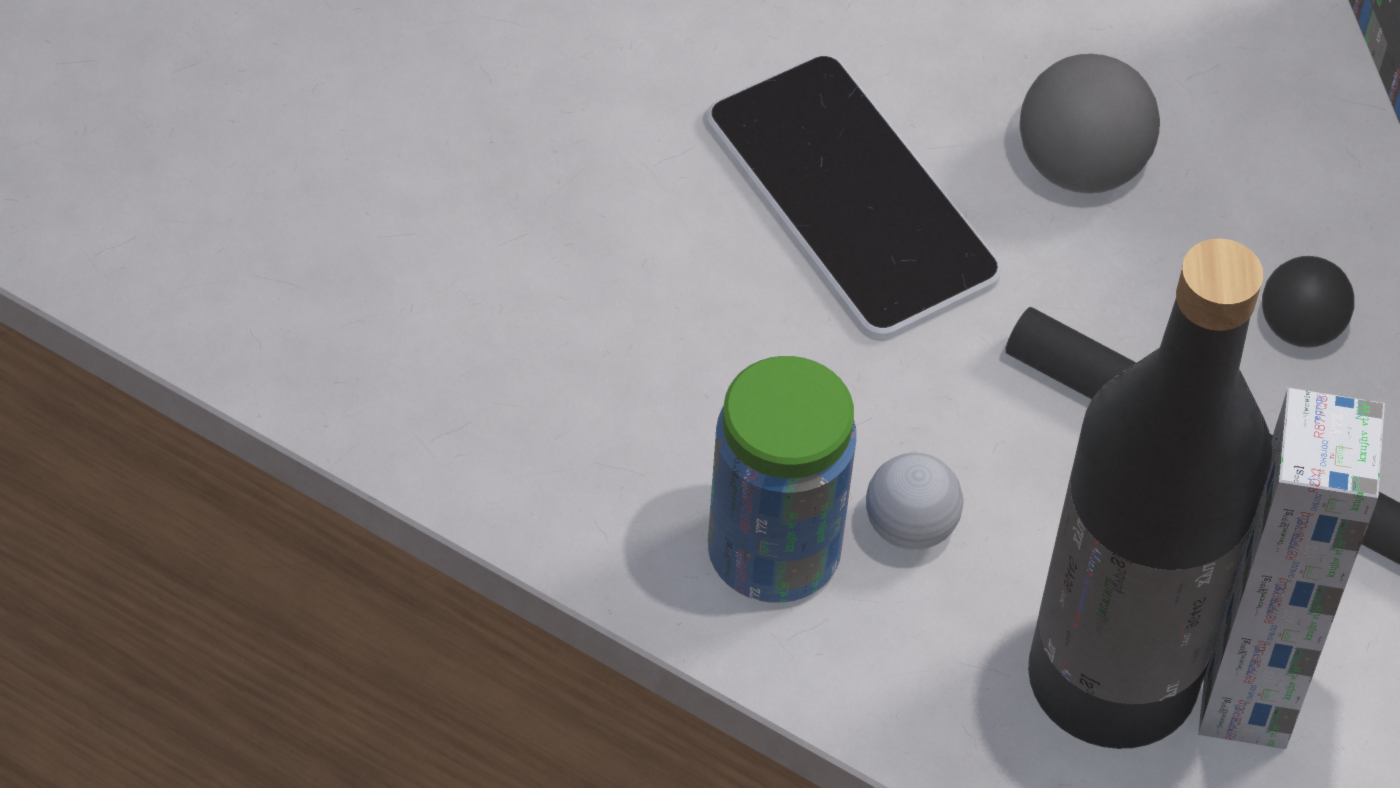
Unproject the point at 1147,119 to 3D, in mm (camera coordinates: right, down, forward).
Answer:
(211, -129, 1673)

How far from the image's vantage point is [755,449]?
4.869ft

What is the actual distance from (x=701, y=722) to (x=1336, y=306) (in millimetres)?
807

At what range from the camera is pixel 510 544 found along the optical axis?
5.218 ft

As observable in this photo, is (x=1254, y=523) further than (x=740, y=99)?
No

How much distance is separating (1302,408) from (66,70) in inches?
26.05

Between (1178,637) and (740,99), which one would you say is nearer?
(1178,637)

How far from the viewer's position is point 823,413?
149.5 centimetres

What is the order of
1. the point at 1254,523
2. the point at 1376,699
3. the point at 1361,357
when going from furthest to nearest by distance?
1. the point at 1361,357
2. the point at 1376,699
3. the point at 1254,523

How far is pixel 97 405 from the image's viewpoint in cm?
246.6

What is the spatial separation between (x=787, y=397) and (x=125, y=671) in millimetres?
964

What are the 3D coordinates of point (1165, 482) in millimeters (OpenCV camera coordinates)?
(181, 34, 1381)

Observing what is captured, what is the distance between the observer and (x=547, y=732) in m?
2.335

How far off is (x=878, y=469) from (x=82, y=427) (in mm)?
1009

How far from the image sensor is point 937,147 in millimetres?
1726

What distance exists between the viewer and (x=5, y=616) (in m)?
2.369

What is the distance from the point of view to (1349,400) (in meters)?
1.401
